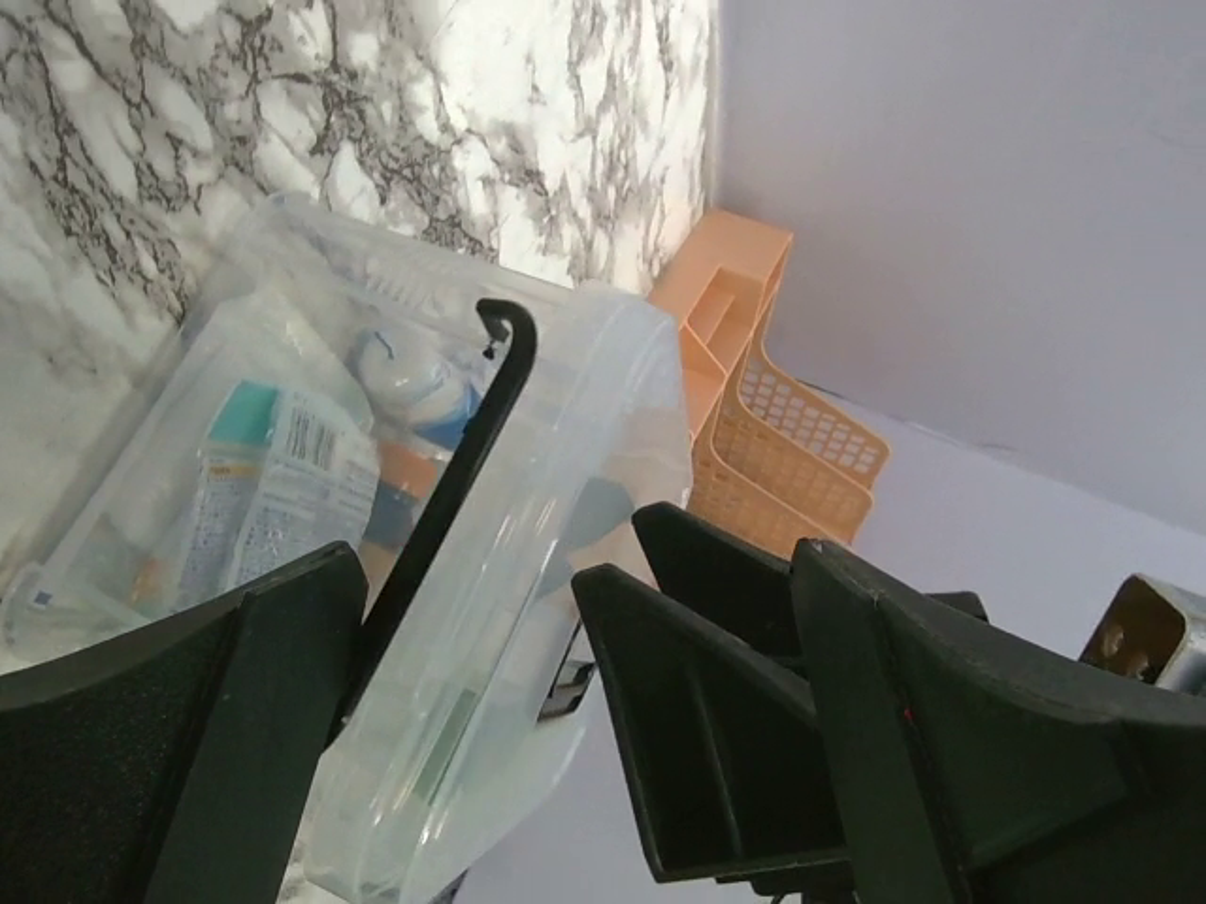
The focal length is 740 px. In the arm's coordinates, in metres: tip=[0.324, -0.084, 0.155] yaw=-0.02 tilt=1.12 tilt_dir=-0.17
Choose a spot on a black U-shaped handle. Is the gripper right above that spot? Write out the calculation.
Black U-shaped handle: pixel (504, 319)
Spot straight below the gripper: (60, 323)
Error right in the picture ≈ 0.050 m
Error up in the picture ≈ -0.002 m
Picture right, in the arm's axes = (cos(yaw), sin(yaw)) = (cos(-0.02), sin(-0.02)) = (1.000, -0.020)
Picture up, in the arm's axes = (-sin(yaw), cos(yaw)) = (0.020, 1.000)
Move = error right × picture right + error up × picture up = 0.050 × (1.000, -0.020) + (-0.002) × (0.020, 1.000) = (0.050, -0.003) m
Target = tip + move = (0.324, -0.084) + (0.050, -0.003) = (0.374, -0.087) m
Length of the move = √(0.050² + (-0.003)²) = 0.050 m
Lined up (within 0.02 m)? 0.050 ≥ 0.02, so no
